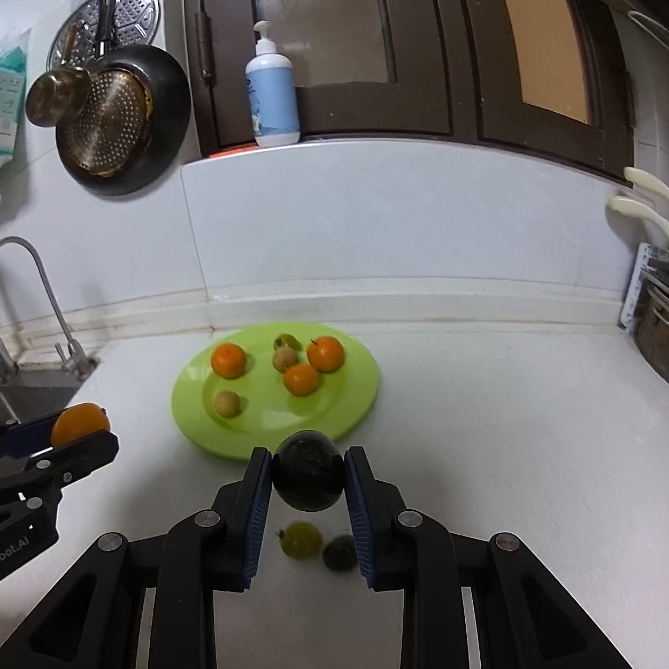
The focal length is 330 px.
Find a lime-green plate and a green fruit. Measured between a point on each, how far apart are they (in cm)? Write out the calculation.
Lime-green plate: at (271, 414), depth ≈ 32.0 cm
Green fruit: at (301, 541), depth ≈ 19.5 cm
Offset across the image ≈ 7.6 cm
Depth offset = 32.0 - 19.5 = 12.5 cm
Distance = √(offset across the image² + depth offset²) = √(7.6² + 12.5²) = 14.6 cm
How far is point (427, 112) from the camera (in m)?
0.331
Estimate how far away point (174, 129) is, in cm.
30.0
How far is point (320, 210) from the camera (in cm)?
37.9
